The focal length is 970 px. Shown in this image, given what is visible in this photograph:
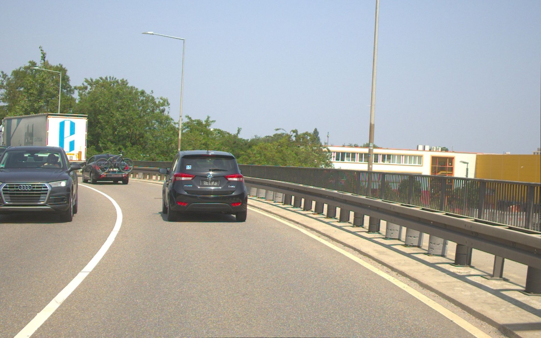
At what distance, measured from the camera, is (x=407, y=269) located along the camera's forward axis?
1246 centimetres

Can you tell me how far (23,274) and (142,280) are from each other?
167cm

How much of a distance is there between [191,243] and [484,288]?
270 inches

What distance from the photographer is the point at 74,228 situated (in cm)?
1921

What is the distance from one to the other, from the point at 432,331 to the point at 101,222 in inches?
531

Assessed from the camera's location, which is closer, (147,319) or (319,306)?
(147,319)

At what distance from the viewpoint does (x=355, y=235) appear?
57.3 ft

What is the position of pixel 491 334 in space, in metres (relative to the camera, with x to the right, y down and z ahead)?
(1.92, 1.45, 8.33)

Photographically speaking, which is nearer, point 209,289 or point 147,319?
point 147,319

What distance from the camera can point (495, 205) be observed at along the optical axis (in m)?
19.5

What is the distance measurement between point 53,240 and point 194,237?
2491 mm

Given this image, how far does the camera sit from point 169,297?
1037 cm

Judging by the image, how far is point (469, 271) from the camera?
12095 millimetres

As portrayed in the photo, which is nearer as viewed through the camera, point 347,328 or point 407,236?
point 347,328

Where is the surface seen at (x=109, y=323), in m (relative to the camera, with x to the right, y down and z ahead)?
(-1.45, 1.43, 8.78)

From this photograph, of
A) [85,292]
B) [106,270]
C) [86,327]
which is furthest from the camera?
[106,270]

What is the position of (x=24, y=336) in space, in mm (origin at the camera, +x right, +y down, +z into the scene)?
(-2032, 1416, 8050)

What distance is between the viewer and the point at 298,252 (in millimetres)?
15216

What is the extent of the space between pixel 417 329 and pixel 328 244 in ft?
26.1

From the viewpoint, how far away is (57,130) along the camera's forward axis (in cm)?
5999

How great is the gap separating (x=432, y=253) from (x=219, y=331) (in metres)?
6.65

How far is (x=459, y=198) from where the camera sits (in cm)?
2178

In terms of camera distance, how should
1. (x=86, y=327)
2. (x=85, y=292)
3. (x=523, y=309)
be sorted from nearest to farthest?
(x=86, y=327), (x=523, y=309), (x=85, y=292)
